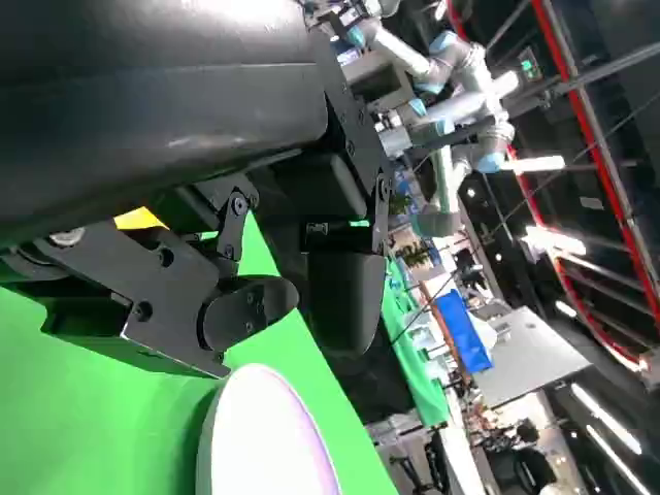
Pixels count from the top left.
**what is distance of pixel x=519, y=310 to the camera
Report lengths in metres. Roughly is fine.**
1.77 m.

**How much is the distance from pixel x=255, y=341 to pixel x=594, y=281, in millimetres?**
6225 mm.

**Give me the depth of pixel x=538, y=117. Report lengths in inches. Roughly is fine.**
210 in.

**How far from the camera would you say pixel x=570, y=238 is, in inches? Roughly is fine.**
221 in.

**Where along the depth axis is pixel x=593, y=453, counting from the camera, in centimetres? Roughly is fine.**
523 cm.

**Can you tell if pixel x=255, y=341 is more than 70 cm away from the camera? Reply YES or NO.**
NO.

